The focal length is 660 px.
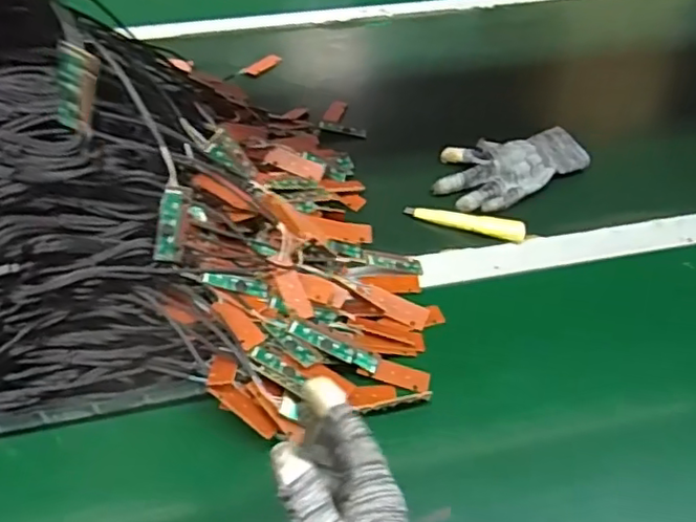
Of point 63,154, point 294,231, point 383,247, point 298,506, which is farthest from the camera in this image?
point 383,247

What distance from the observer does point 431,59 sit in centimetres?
107.2

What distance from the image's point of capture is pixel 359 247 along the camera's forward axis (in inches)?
25.55

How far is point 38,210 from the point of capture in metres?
0.508

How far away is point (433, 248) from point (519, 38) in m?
0.560

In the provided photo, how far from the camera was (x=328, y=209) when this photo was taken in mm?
678

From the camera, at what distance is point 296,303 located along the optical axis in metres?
0.558

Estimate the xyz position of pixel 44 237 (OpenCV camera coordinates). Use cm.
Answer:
(-22.7, -1.8, 50.2)

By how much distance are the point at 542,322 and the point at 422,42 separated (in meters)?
0.594

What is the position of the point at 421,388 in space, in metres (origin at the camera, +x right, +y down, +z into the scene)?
(0.062, 0.106, 0.551)

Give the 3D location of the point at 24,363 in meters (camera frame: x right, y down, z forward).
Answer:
(-0.252, 0.080, 0.523)

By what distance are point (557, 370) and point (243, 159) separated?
0.363 m

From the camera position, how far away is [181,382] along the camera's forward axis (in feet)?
1.752

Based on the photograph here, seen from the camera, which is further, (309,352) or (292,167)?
(292,167)

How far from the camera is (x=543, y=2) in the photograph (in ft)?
3.462

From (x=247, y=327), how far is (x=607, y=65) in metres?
1.492

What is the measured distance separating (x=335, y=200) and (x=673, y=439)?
38.7 cm

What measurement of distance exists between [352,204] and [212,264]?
7.54 inches

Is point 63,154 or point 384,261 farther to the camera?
point 384,261

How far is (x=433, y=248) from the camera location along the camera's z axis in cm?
66.3

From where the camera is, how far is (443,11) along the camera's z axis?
104.4cm

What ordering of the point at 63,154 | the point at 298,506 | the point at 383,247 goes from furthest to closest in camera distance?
the point at 383,247, the point at 63,154, the point at 298,506

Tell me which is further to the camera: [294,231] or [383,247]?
[383,247]
